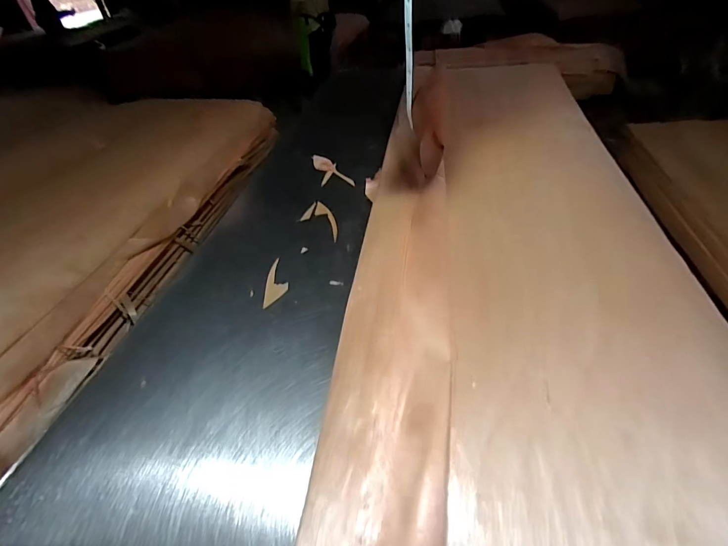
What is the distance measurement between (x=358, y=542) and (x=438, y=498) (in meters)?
0.12

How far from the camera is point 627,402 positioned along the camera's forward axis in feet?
2.13

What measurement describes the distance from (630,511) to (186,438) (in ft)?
2.29

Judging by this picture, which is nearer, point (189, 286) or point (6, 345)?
point (189, 286)

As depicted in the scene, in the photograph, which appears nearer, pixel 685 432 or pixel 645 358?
pixel 685 432

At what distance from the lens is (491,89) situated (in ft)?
6.34

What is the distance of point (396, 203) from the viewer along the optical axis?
109.3 centimetres

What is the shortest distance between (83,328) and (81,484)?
889 millimetres

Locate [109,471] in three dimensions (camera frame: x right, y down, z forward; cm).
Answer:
(-42.6, 33.1, 63.8)

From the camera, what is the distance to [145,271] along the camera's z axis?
158.4 centimetres

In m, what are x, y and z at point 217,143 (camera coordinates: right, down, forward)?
(-0.809, -0.714, 2.108)

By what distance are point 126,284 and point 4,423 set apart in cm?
56.6

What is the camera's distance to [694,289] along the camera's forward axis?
88.8 cm

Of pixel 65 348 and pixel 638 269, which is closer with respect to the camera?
pixel 638 269

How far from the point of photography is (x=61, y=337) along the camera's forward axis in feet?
4.18

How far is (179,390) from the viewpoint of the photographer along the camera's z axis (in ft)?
2.40

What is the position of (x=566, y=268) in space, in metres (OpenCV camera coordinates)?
(0.468, -0.010, 0.884)

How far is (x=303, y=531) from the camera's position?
20.19 inches

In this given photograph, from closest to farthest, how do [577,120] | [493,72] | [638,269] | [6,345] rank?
1. [638,269]
2. [6,345]
3. [577,120]
4. [493,72]

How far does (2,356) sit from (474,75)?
2362 millimetres

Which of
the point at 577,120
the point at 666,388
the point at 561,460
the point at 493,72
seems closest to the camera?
the point at 561,460

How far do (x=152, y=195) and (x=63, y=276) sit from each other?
53.0 centimetres

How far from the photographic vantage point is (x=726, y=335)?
30.53 inches
